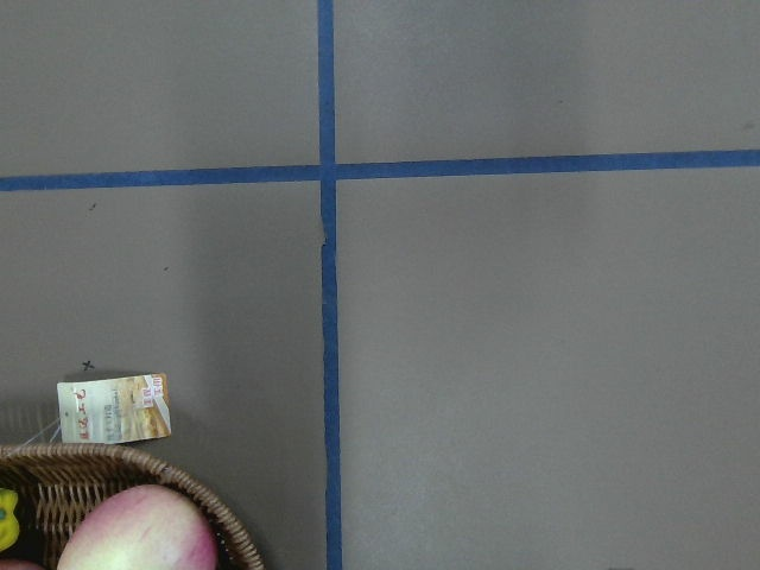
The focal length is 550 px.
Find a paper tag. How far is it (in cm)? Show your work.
Location: (113, 409)
Endpoints: (59, 414), (168, 405)
Size in pixels = √((168 − 59)² + (414 − 405)²) = 109 px
Physical size ≈ 7.1 cm
Depth = focal length × physical size ÷ size in pixels = 550 × 7.1 ÷ 109 = 35.8 cm
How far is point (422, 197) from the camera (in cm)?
35.0
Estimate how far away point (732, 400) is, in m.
0.338
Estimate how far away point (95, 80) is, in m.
0.365
